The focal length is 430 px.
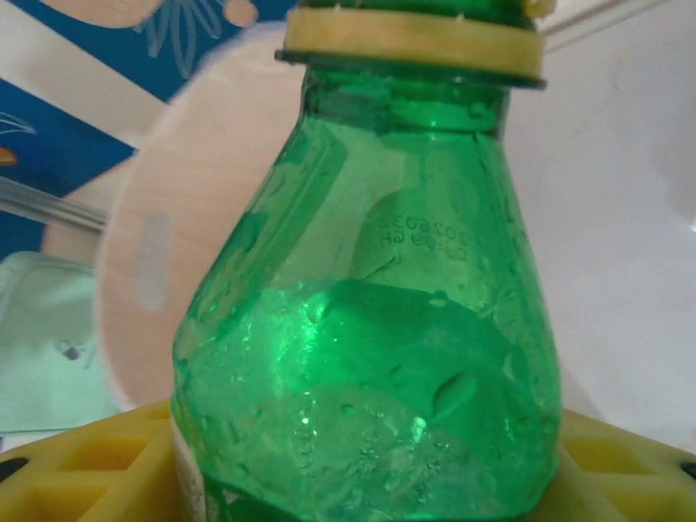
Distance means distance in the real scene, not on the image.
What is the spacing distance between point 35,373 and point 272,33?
0.608m

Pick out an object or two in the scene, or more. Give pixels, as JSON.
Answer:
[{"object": "green bottle", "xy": [370, 359]}]

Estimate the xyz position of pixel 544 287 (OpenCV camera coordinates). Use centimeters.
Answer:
(20.1, 2.7, 43.1)

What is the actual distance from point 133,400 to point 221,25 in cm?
42.7

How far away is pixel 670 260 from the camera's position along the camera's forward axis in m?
0.381

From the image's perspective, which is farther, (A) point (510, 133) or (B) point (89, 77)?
(B) point (89, 77)

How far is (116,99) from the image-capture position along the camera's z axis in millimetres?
587

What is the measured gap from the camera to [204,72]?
0.319 metres

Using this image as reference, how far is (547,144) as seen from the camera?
472 mm

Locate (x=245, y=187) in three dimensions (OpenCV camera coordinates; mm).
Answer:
(-96, -70, 409)

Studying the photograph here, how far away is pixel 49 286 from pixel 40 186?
26.7 cm

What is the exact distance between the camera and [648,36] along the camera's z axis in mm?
454

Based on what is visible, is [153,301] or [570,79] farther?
[570,79]

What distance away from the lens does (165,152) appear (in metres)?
0.348

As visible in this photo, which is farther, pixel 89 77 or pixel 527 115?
pixel 89 77

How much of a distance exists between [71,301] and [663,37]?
2.722 ft

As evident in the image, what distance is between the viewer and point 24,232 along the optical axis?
783mm

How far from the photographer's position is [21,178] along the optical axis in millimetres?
746
